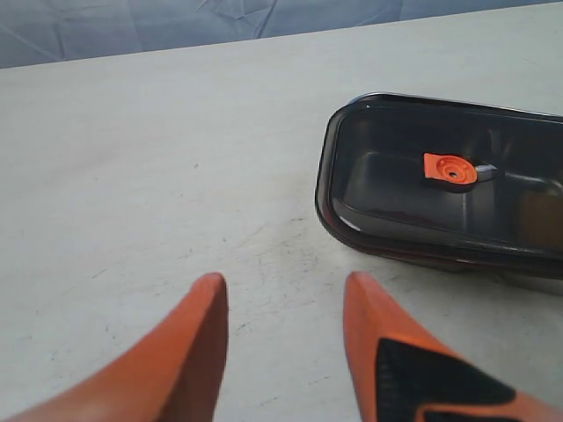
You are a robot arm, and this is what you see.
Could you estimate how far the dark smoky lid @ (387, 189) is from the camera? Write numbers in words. Forty centimetres
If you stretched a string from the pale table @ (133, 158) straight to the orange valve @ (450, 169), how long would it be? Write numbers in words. Thirty-one centimetres
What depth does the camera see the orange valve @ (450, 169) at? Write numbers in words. Thirty-nine centimetres
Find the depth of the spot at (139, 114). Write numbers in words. Forty-nine centimetres
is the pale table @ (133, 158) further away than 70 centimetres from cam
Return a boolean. False
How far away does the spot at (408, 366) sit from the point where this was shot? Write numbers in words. Seven centimetres
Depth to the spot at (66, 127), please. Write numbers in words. Forty-eight centimetres
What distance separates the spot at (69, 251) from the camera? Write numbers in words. Thirty-seven centimetres
